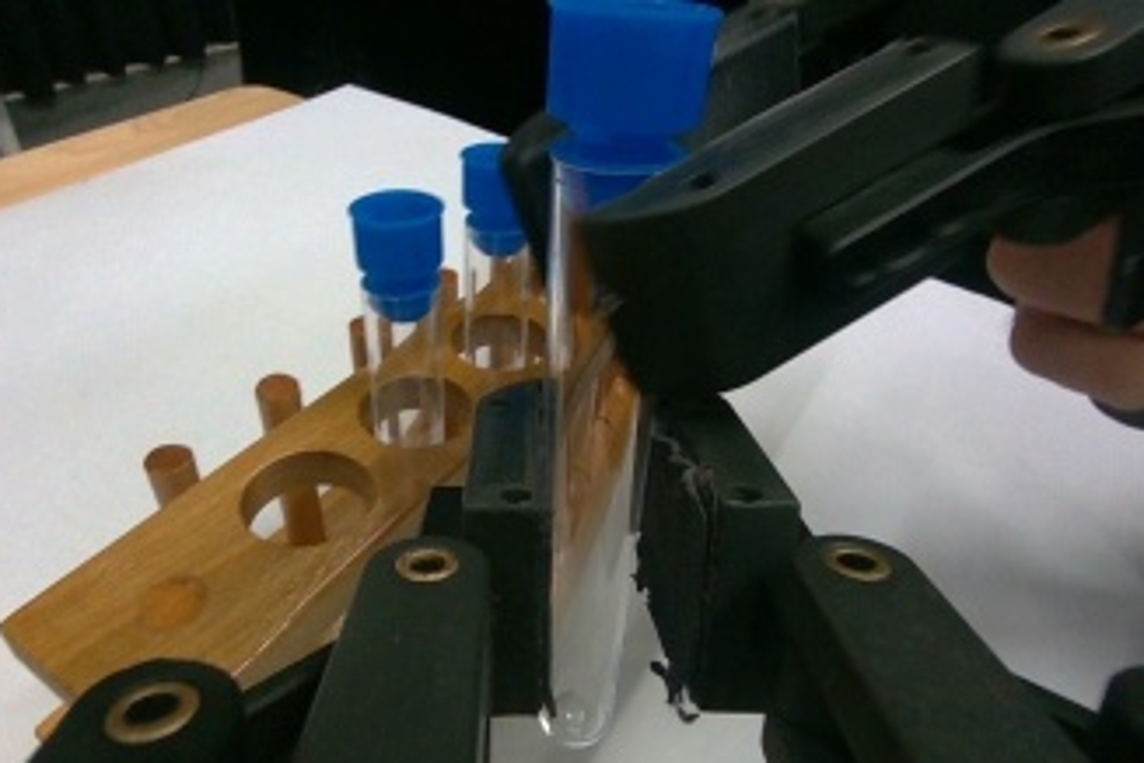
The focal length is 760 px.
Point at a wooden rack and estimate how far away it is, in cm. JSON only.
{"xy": [218, 579], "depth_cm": 11.9}
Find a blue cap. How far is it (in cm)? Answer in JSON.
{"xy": [620, 68], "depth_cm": 6.0}
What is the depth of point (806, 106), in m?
0.077
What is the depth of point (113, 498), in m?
0.238
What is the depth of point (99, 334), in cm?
29.8
